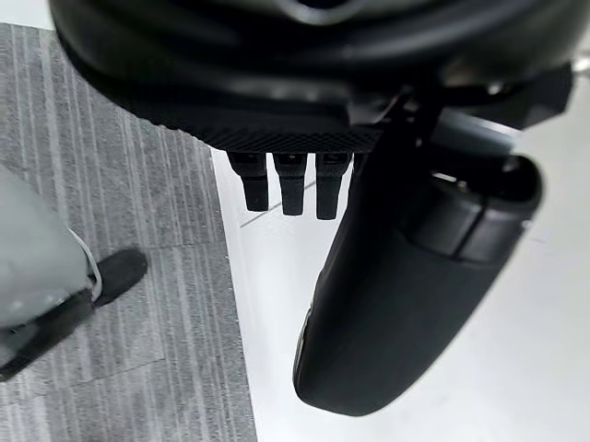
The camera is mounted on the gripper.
How far into the scene is pixel (83, 383), counting from the camera in metres? Just the number. -> 0.472
depth of pixel (17, 277)
(Unit: metres) Just the number. -> 0.140
Can you see whether pixel (55, 133) or pixel (551, 330) is farther from the camera? -> pixel (55, 133)
How much is the distance from pixel (92, 344) to pixel (271, 142) in metres? Just the number. -> 0.598
Tell me the distance between pixel (55, 133) and pixel (83, 383). (Unit: metres) Just the number. -> 0.455
ok so pixel (92, 344) and pixel (13, 209), which one is further away from the camera in this shot -> pixel (92, 344)
